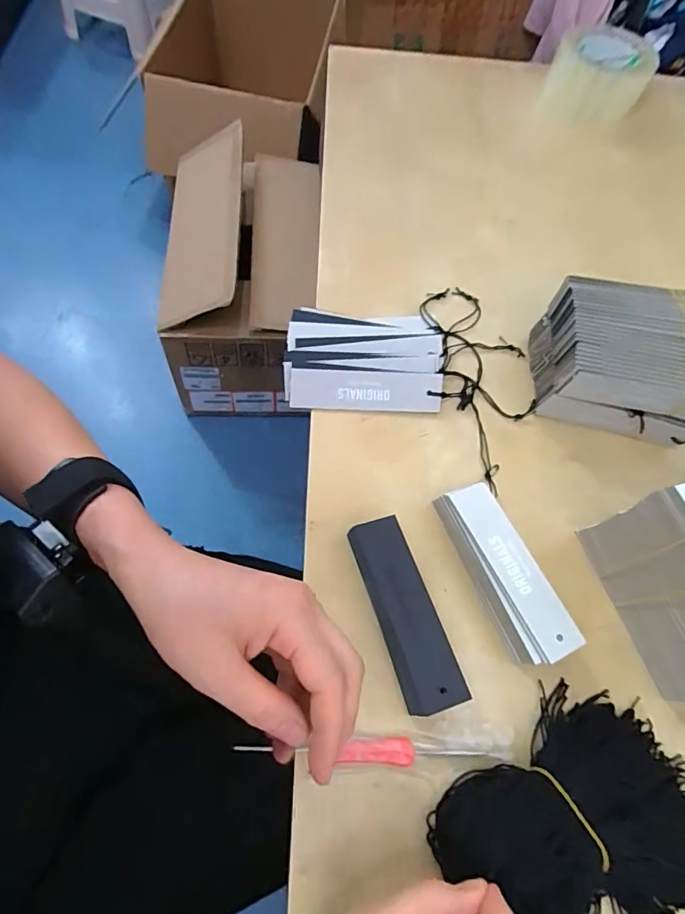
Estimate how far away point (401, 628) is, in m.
0.305
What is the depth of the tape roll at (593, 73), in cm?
57.2
